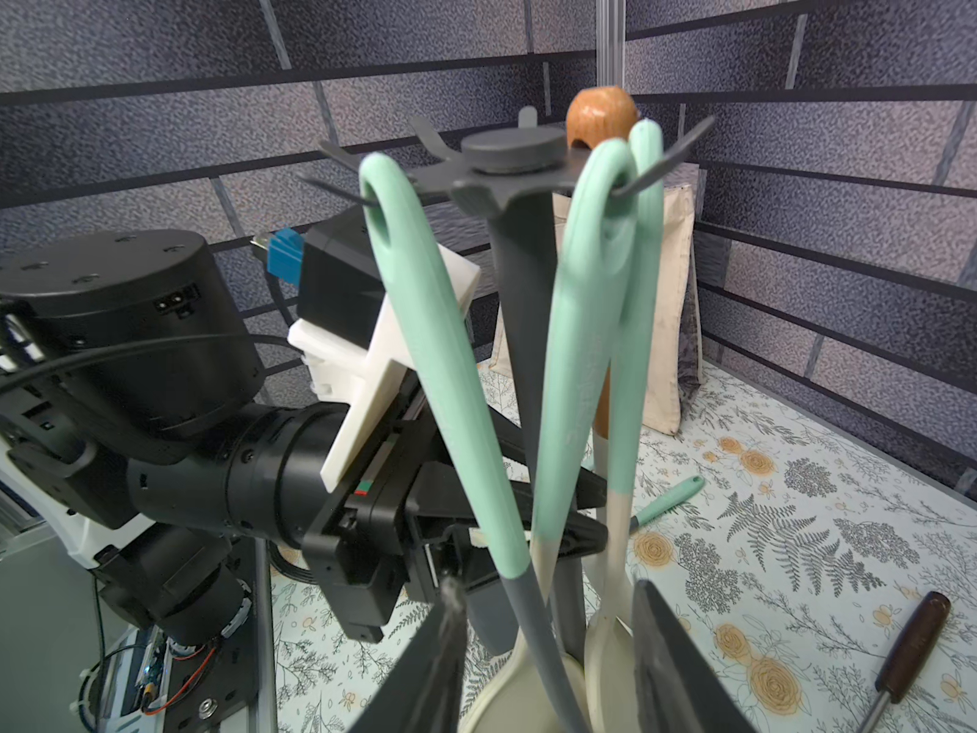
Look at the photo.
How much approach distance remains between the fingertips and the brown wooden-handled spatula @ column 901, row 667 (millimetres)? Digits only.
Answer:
141
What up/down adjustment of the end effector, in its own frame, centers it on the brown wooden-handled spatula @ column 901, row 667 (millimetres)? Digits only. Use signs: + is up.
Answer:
-271
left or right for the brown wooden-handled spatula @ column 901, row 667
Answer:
right
